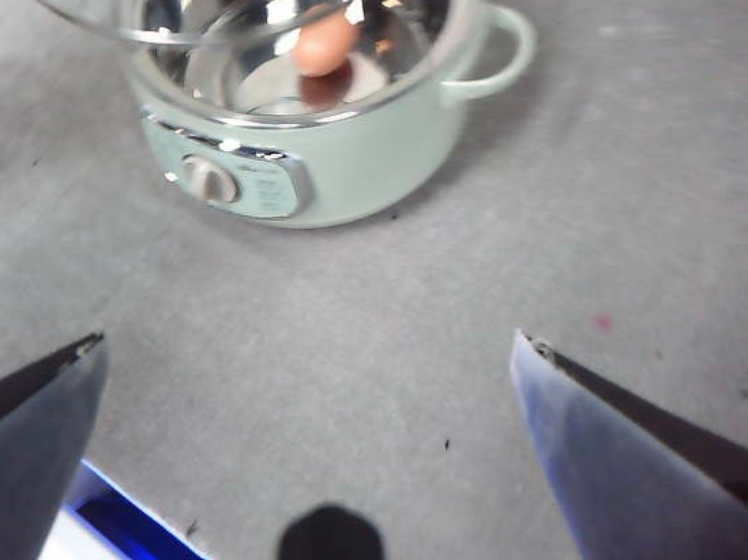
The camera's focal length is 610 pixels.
end effector to the egg at (327, 44) axial: 37.5 centimetres
jaw alignment to the egg at (327, 44): Right by 0.5 centimetres / up by 3.6 centimetres
